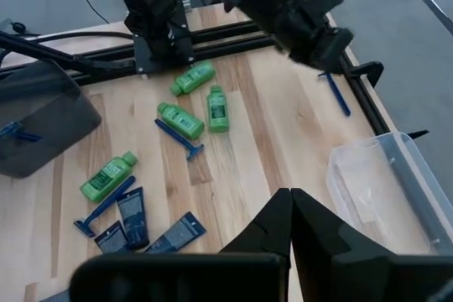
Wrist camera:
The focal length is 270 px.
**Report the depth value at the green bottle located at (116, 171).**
46.7 cm, roughly.

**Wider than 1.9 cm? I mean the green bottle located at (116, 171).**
Yes.

